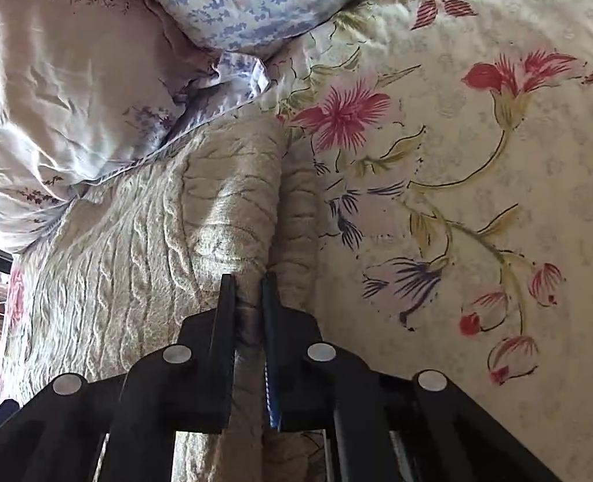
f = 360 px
- closest to lens, pixel <261, 46> or pixel <473, 167>: pixel <473, 167>
- distance camera to pixel <524, 133>: 11.4 cm
- pixel <215, 355> distance from lens: 8.3 cm
- greater camera distance (pixel <325, 165>, pixel <472, 249>): pixel <325, 165>
- viewer distance to pixel <27, 57>: 16.5 cm
